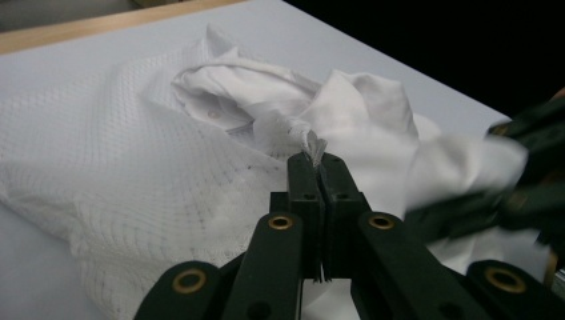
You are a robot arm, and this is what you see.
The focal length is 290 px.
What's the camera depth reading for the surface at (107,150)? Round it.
About 9 inches.
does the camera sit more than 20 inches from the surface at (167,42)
No.
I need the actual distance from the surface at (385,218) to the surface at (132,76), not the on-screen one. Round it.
About 12 inches.
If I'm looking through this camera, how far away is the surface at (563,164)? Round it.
About 5 inches.
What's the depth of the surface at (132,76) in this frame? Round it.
About 12 inches.
